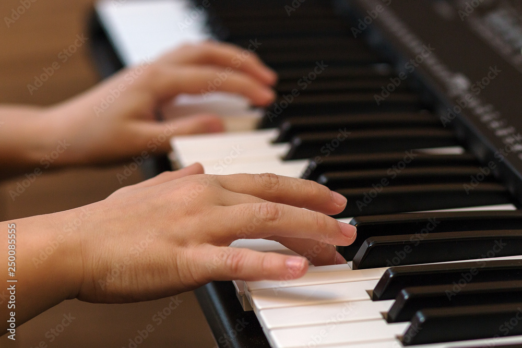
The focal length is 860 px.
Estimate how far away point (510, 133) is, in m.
0.382
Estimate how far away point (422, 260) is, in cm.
33.3
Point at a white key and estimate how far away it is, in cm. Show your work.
Position in the image: (320, 277)
Edge pixels: (247, 286), (385, 270)
Apparent size = sqrt((385 - 247)^2 + (286 - 270)^2) = 139 px
Actual size ≈ 5.3 cm
Distance = focal length * actual size / apparent size = 860 * 5.3 / 139 = 32.8 cm
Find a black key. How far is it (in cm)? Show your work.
Position in the image: (383, 163)
Edge pixels: (308, 166), (475, 158)
Apparent size = sqrt((475 - 308)^2 + (166 - 158)^2) = 167 px
Actual size ≈ 7.6 cm
Distance = focal length * actual size / apparent size = 860 * 7.6 / 167 = 39.1 cm
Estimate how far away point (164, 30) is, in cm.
57.0
